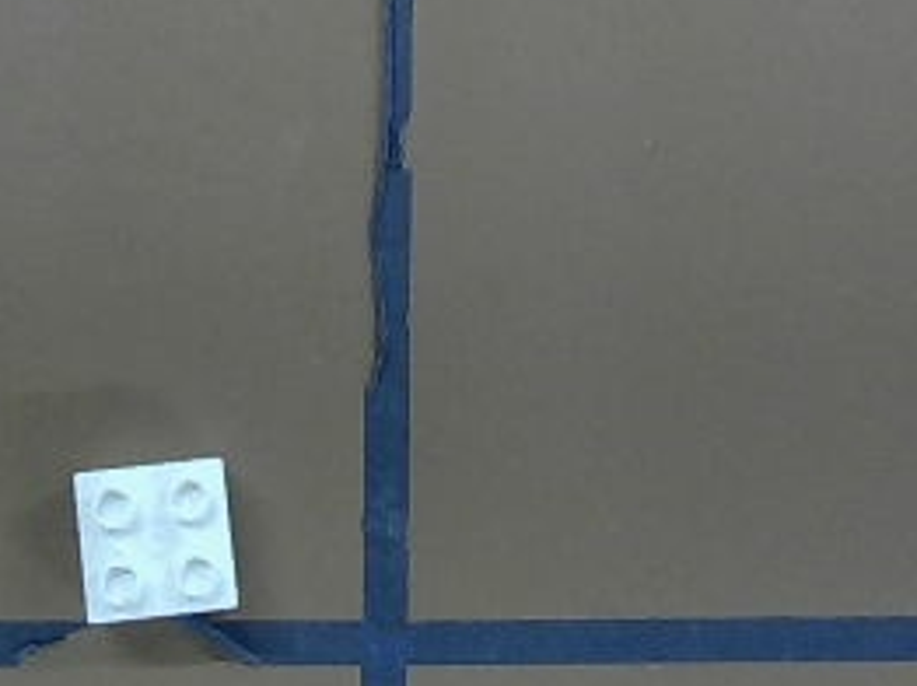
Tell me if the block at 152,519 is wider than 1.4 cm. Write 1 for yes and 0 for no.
1
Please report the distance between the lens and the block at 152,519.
33.7 cm
